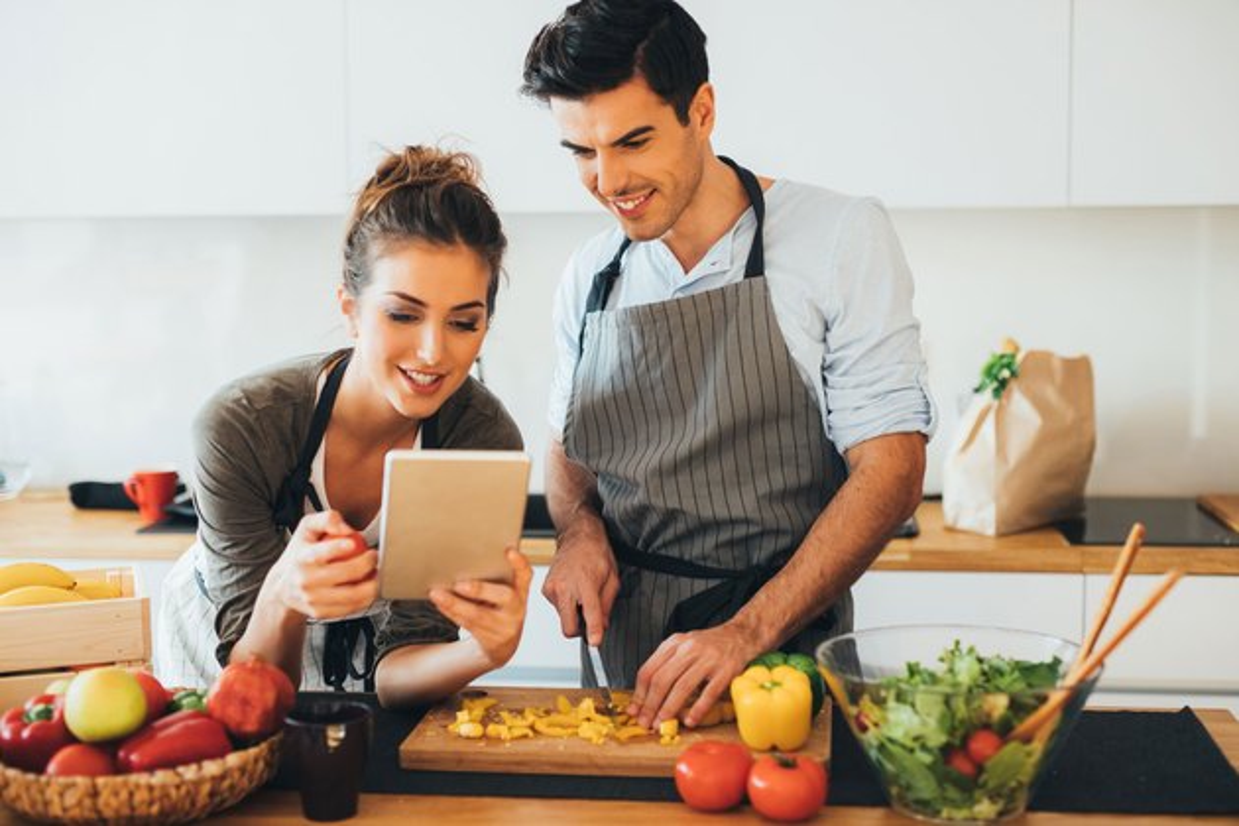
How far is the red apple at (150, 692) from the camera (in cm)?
156.2
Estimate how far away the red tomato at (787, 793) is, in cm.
150.4
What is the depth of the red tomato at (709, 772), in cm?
154.0
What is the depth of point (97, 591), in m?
1.978
